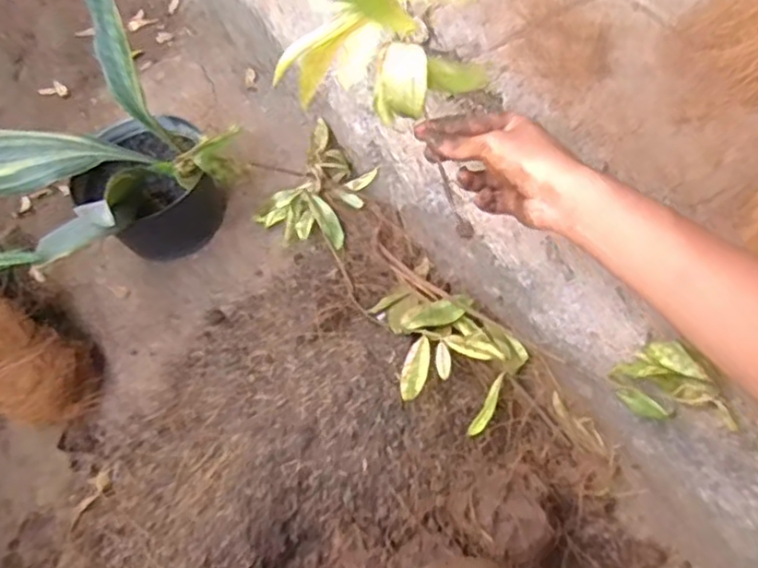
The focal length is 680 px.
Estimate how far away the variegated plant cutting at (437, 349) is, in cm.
63.9
